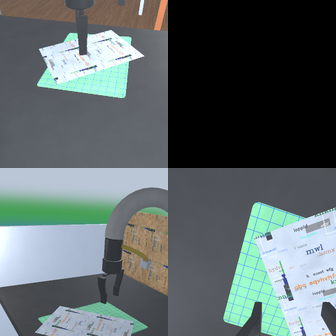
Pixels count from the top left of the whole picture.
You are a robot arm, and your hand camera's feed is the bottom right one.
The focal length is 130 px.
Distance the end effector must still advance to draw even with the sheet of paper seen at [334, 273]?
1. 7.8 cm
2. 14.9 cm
1

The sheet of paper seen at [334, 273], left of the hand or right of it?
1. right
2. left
1

